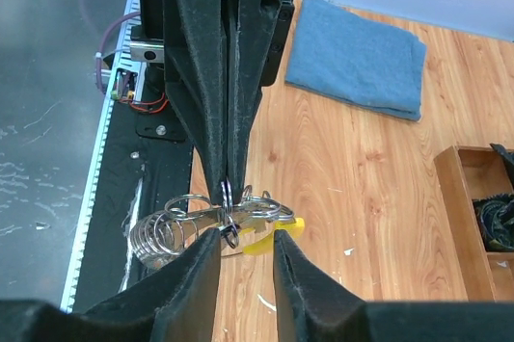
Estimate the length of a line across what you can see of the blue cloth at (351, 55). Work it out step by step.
Physical size ~ 23.6 cm
Edge pixels: (295, 37), (422, 78)
Size in pixels = sqrt((422 - 295)**2 + (78 - 37)**2) = 133 px
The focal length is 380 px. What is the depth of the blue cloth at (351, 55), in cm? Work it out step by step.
Distance = focal length * physical size / size in pixels = 380 * 23.6 / 133 = 67.4 cm
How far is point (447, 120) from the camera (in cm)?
66.8
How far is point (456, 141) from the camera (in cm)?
65.5
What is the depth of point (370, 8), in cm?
78.5
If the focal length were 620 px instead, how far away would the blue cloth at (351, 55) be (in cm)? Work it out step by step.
Distance = focal length * physical size / size in pixels = 620 * 23.6 / 133 = 110.0 cm
